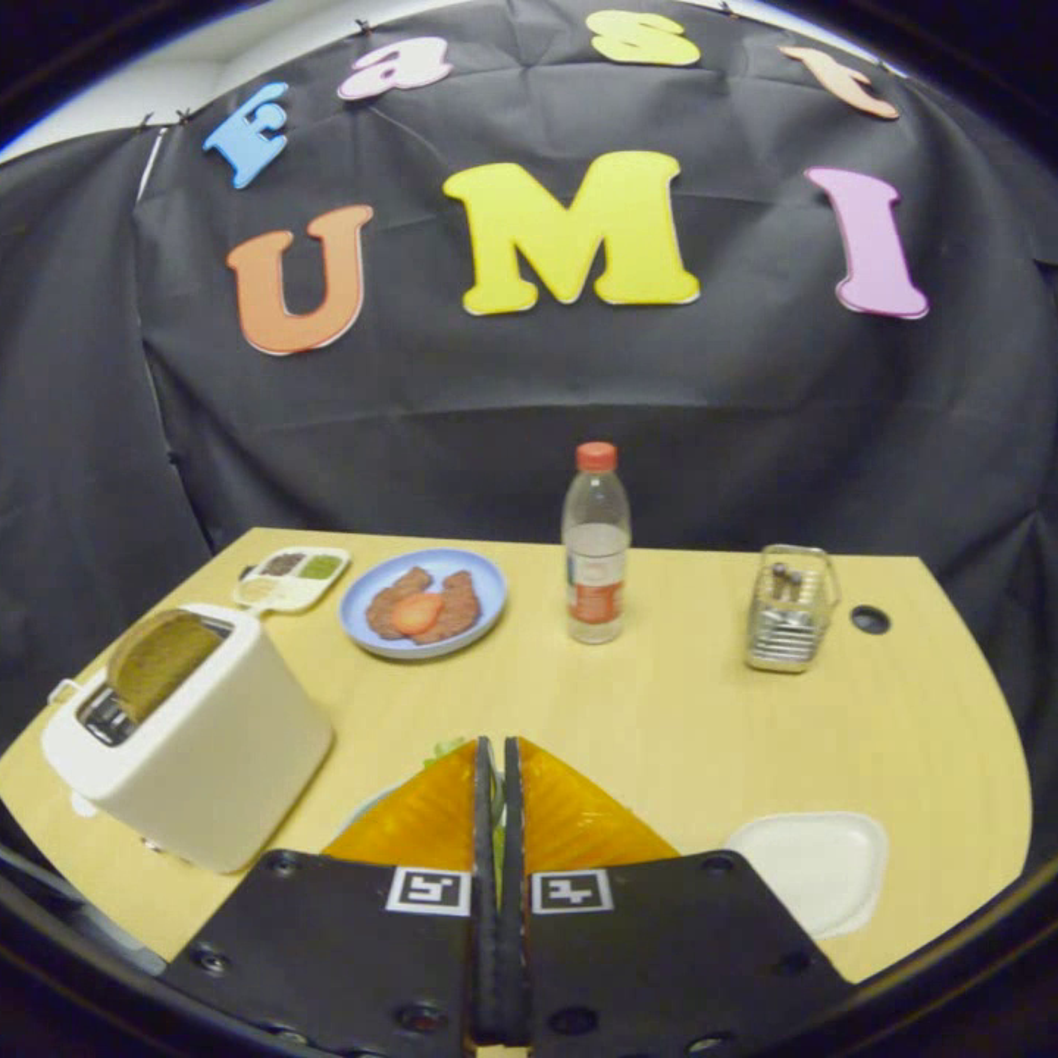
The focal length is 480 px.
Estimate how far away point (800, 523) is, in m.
0.694
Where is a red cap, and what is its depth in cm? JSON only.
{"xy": [595, 457], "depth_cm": 40.1}
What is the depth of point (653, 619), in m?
0.531
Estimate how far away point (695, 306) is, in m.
0.568
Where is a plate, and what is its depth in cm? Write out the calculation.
Position in the image: (445, 560)
Opposite edges: (343, 625), (505, 584)
Apparent span = sqrt((505 - 343)^2 + (625 - 584)^2) = 167 px
True span: about 20.9 cm
Depth = focal length * true span / apparent span = 480 * 20.9 / 167 = 60.1 cm
